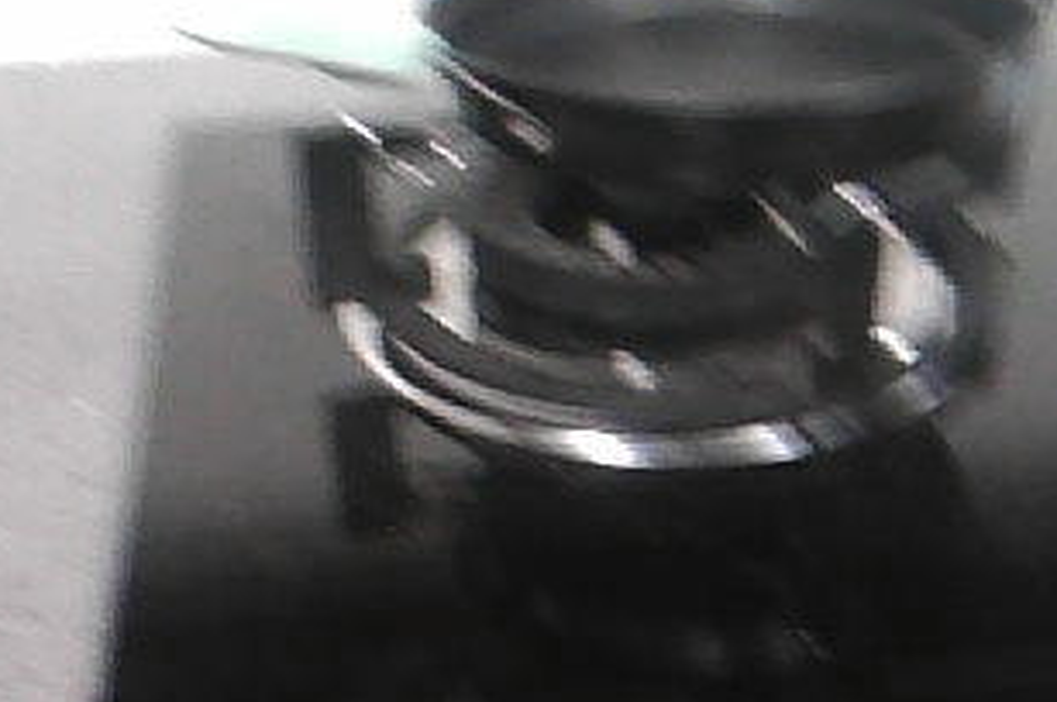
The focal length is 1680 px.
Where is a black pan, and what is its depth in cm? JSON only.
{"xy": [683, 53], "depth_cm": 48.9}
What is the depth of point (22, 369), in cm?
49.0
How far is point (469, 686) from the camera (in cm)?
35.6
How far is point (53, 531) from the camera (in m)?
0.419
